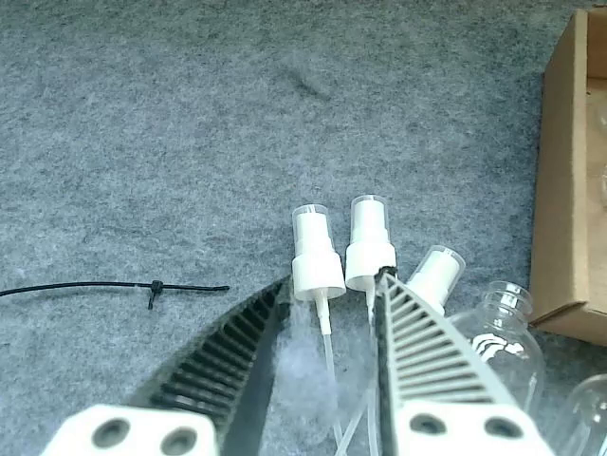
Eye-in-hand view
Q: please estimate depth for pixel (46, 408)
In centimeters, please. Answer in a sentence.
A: The depth is 18.6 cm.
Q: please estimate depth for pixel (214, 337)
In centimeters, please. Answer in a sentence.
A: The depth is 10.4 cm.
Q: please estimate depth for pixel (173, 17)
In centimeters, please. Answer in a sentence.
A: The depth is 27.6 cm.
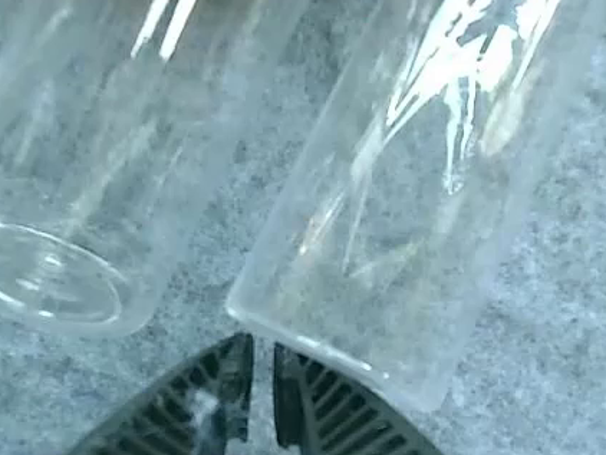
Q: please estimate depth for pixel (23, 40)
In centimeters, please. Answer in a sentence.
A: The depth is 14.7 cm.
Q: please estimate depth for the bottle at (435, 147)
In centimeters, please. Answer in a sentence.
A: The depth is 14.3 cm.
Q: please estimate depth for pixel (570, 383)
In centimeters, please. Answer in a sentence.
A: The depth is 13.5 cm.
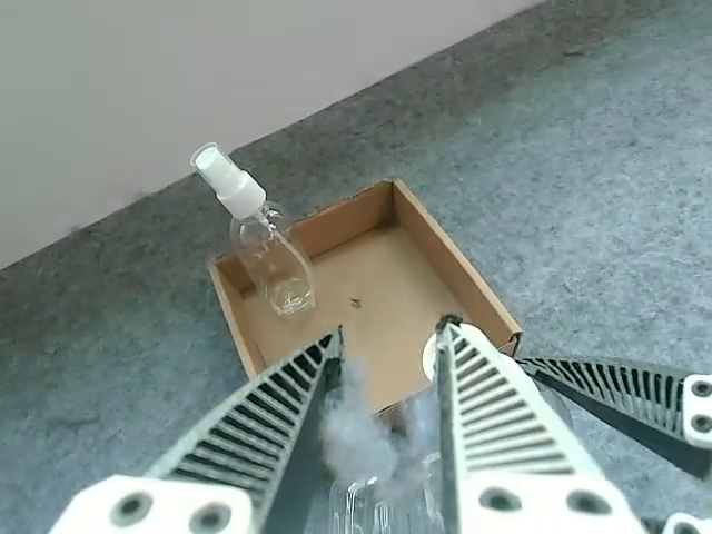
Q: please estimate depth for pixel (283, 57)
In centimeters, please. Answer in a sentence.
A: The depth is 44.3 cm.
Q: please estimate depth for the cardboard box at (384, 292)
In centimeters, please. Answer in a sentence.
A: The depth is 36.3 cm.
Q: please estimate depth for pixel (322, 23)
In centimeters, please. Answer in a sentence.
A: The depth is 44.2 cm.
